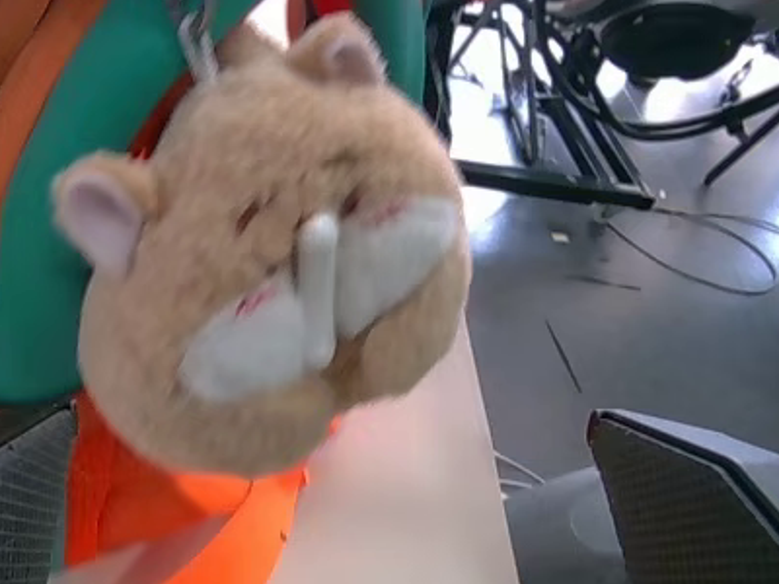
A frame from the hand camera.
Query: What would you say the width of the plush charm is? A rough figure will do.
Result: Something like 7 cm.
